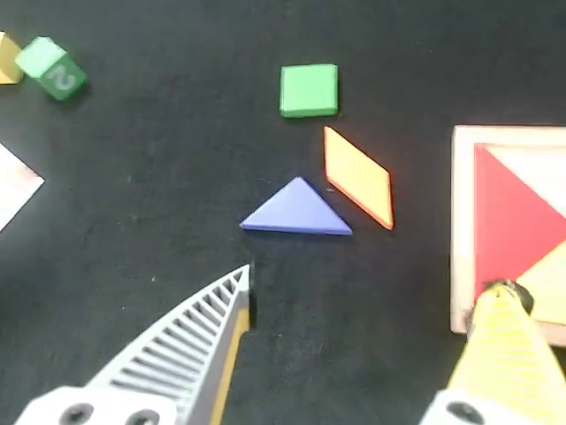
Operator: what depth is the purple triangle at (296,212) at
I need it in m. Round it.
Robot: 0.23
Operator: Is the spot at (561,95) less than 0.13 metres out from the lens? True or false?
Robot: false
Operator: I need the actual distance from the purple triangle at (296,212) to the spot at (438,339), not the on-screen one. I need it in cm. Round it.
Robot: 10
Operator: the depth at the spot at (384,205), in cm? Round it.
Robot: 23
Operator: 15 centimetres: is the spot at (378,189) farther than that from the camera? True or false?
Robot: true
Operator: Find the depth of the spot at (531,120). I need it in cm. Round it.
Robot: 23
